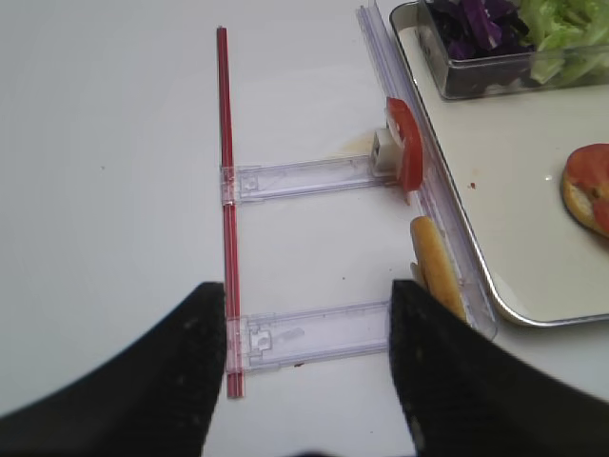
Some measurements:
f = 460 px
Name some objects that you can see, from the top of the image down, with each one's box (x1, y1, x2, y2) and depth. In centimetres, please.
1. clear plastic container: [417, 0, 609, 100], 44.1 cm
2. purple cabbage: [428, 0, 534, 60], 45.8 cm
3. green lettuce: [520, 0, 609, 85], 45.3 cm
4. metal tray: [390, 4, 609, 327], 41.6 cm
5. red rod: [217, 27, 245, 398], 31.8 cm

